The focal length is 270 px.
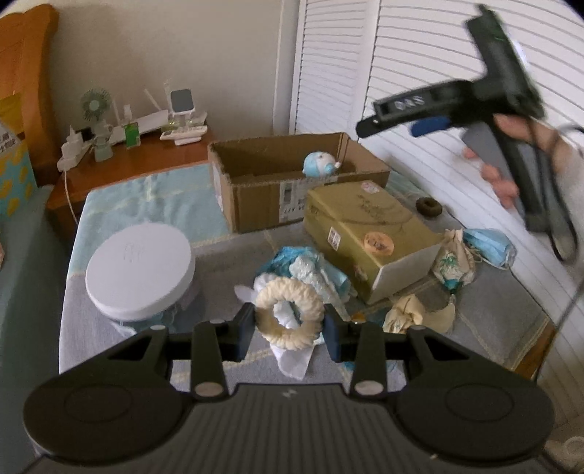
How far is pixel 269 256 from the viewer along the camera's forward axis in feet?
0.987

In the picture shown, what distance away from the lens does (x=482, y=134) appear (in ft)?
0.533

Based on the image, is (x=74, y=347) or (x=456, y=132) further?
(x=456, y=132)

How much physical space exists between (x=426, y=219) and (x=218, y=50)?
0.847 metres

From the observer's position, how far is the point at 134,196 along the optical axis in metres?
0.372

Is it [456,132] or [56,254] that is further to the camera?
[56,254]

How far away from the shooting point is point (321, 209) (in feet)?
0.937

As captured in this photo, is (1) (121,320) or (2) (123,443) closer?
(2) (123,443)

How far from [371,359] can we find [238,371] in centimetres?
16.2

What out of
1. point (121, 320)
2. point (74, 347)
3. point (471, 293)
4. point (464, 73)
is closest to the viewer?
point (121, 320)

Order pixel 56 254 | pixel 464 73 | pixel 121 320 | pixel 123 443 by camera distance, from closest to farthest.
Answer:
pixel 123 443 < pixel 121 320 < pixel 464 73 < pixel 56 254

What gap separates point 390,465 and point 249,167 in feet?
1.345

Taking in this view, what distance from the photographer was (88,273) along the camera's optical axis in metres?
0.177

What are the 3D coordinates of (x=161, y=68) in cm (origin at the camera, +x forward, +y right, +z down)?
(68.7, -42.3, -58.8)

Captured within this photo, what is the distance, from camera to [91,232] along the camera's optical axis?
309mm

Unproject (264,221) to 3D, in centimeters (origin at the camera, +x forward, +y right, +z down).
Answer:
(32.2, -2.9, -2.8)

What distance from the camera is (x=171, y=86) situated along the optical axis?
74.6cm

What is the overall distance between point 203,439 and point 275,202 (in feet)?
0.916

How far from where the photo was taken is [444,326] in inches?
9.31

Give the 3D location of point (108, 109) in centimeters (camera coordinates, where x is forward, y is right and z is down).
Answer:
(54.4, -48.2, -36.3)

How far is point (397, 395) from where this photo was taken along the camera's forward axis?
0.056 m

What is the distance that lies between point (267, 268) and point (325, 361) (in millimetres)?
106

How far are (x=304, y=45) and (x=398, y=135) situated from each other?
557 millimetres
